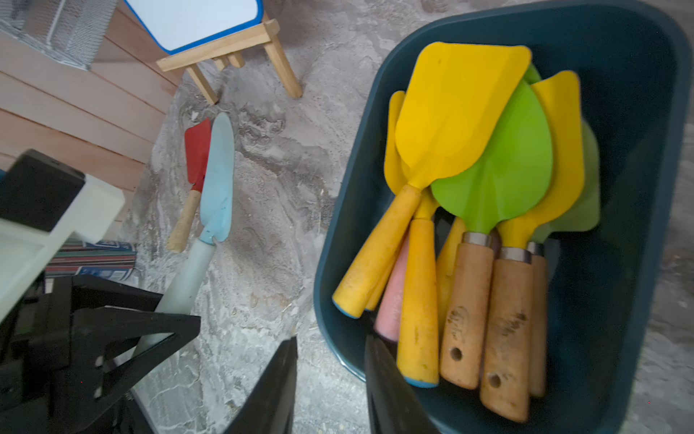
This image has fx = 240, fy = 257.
Q: What lateral and vertical jog brings the TCP onto the line toward the red shovel at pixel column 198, row 134?
A: left 0.220 metres; up 0.019 metres
Q: What lateral and vertical jog brings the TCP onto the line toward the big yellow plastic shovel at pixel column 466, row 79?
A: right 0.091 metres; up 0.091 metres
Q: What advance is still needed to bring the fingertips level with the pale blue trowel?
A: 0.077 metres
Q: what's the forward distance to the big yellow plastic shovel at pixel column 466, row 79 from the fingertips along the approach axis
A: 0.128 metres
Q: What's the distance to the red shovel at pixel column 198, row 134 from the camera position?
A: 0.393 metres
Q: Should you shift left or right to be lined up with the pale blue trowel?
A: left
